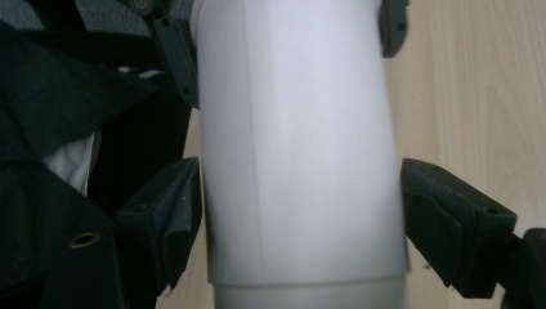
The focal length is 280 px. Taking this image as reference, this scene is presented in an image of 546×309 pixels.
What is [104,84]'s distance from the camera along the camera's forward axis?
0.943ft

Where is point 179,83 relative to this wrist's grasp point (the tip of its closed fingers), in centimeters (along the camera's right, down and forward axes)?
(-4.9, -3.8, 1.0)

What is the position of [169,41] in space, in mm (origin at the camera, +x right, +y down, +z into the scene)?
(-43, -47, 117)

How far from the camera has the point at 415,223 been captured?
0.266ft

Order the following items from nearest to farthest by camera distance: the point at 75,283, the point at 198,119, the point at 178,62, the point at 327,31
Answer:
1. the point at 75,283
2. the point at 327,31
3. the point at 178,62
4. the point at 198,119

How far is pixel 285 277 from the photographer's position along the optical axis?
63 millimetres

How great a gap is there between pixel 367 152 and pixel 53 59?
13.41 inches

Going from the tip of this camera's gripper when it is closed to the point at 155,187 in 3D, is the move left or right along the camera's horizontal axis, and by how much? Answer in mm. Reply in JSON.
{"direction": "left", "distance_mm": 39}

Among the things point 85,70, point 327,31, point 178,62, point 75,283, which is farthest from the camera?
point 85,70

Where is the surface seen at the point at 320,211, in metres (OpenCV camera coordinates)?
(0.011, 0.013, 0.065)

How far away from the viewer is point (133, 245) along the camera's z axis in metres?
0.062

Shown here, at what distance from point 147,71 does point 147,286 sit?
1.194ft

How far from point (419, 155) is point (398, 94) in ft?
0.170

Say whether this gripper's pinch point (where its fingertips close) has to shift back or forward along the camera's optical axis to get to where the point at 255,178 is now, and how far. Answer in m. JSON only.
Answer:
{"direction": "back", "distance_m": 0.045}

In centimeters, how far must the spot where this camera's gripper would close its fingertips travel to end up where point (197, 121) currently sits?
11.1

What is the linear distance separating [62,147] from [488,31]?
408mm

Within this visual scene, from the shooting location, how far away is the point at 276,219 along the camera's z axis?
0.065m

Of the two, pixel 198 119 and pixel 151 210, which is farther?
pixel 198 119

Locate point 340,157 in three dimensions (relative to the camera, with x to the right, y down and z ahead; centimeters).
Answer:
(1.6, 0.1, 6.7)

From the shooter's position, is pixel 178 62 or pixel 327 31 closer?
pixel 327 31

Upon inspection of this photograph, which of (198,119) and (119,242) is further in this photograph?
(198,119)

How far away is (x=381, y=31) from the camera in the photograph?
0.389 ft

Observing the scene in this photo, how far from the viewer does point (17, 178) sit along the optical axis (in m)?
0.221

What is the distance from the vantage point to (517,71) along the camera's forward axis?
252 millimetres

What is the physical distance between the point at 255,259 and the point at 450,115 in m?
0.230

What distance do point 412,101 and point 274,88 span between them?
19.7cm

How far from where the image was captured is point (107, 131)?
0.913ft
